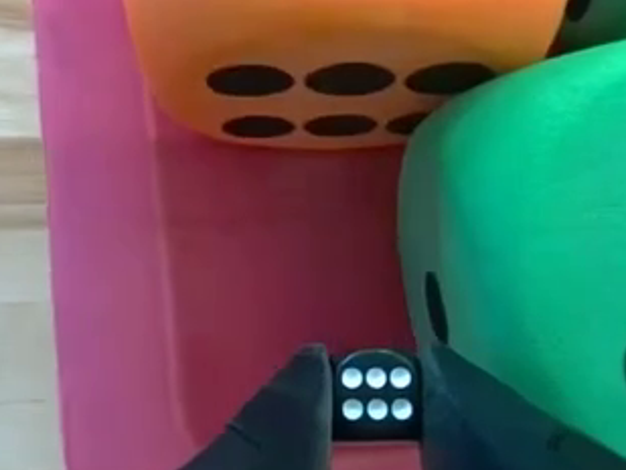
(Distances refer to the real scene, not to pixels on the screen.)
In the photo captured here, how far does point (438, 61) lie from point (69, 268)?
0.361 feet

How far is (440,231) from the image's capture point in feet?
0.37

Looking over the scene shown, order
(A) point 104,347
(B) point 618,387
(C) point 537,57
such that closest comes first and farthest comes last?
1. (B) point 618,387
2. (C) point 537,57
3. (A) point 104,347

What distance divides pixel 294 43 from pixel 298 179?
7.0 centimetres

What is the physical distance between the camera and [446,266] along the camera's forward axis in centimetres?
11.3

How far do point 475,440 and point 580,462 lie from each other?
12mm

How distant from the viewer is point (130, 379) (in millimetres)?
169

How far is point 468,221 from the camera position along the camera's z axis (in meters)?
0.10

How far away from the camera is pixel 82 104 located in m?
0.18

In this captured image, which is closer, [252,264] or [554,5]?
[554,5]

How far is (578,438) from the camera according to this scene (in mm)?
71

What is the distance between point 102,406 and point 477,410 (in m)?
0.12

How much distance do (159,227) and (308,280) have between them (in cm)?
4.2

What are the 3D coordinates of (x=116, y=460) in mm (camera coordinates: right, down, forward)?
(-50, 58, 167)

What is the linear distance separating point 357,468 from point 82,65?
0.429 ft

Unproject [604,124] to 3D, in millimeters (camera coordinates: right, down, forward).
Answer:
(44, -17, 100)

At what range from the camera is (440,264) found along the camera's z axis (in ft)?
0.38

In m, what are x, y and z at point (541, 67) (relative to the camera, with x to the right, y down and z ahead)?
(0.038, -0.028, 0.109)

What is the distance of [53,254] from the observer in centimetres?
17.4

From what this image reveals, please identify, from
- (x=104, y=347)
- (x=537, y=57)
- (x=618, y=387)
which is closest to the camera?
(x=618, y=387)

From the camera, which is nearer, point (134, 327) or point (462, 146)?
point (462, 146)

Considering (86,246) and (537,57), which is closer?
(537,57)

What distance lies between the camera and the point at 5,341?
17.1 cm
